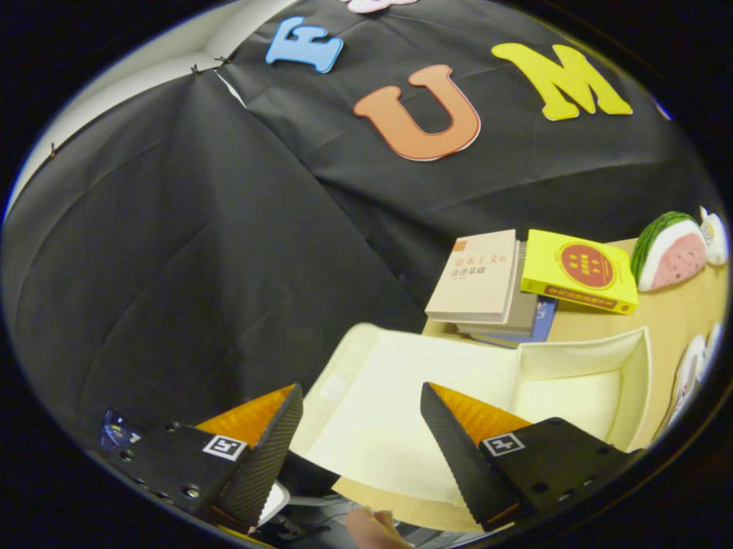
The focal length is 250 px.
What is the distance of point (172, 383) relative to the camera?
18.83 inches

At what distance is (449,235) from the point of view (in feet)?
2.658

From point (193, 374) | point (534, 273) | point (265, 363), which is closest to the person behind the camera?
point (534, 273)

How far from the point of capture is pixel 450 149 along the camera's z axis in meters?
0.614

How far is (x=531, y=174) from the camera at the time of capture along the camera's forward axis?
53.8cm

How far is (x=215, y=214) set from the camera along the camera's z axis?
24.93 inches

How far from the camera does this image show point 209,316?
60.4cm

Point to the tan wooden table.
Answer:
[673,313]

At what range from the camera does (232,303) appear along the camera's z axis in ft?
2.154

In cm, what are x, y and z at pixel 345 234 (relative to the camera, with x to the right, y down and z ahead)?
(-8.0, -17.6, 92.9)

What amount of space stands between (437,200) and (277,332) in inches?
28.17

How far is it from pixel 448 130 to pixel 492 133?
0.432ft

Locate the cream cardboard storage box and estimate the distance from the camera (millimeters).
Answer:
(559, 382), 303 millimeters

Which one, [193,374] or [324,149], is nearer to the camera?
[193,374]

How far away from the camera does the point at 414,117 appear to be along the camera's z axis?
585 millimetres

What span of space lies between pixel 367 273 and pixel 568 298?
2.425 feet

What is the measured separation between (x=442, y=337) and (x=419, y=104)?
774mm

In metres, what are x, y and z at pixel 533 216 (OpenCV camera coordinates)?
(0.523, -0.211, 0.622)
